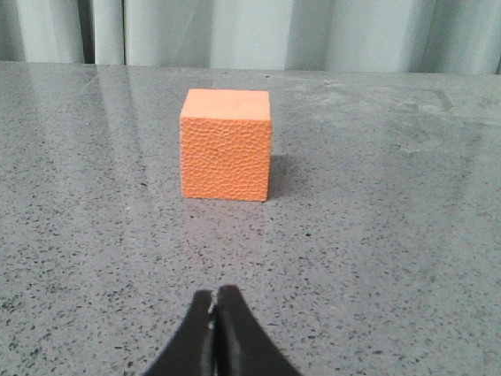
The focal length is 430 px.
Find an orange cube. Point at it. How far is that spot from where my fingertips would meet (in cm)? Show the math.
Where the fingertips would meet: pixel (225, 321), depth ≈ 11.7 cm
Orange cube: pixel (227, 130), depth ≈ 27.6 cm
Ahead = object depth - fingertip depth = 27.6 - 11.7 = 15.9 cm
Right of the fingertips ≈ 0.5 cm
Down from the fingertips ≈ -7.7 cm
Distance = √(ahead² + right² + down²) = √(15.9² + 0.5² + (-7.7)²) = 17.7 cm
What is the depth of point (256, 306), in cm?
21.3
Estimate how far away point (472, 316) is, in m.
0.210
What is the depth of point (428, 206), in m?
0.299
